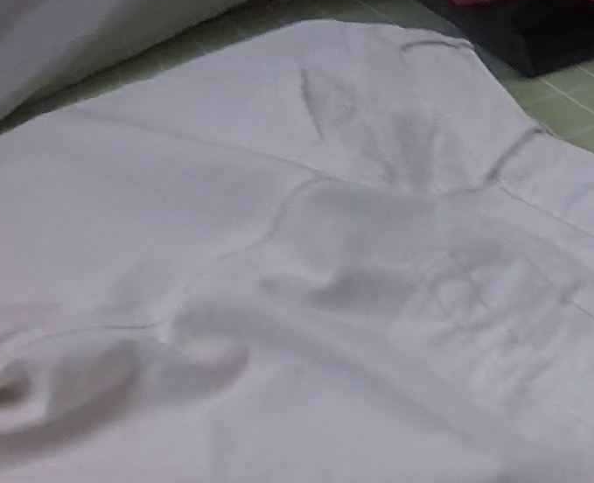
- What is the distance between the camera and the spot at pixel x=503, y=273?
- Somewhere near 9.9in.
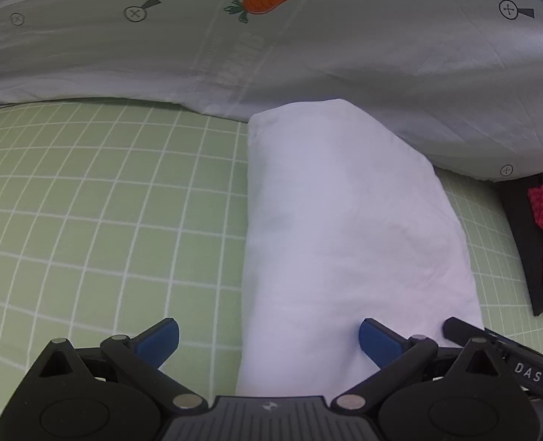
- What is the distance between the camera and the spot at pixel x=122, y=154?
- Somewhere near 9.3in.
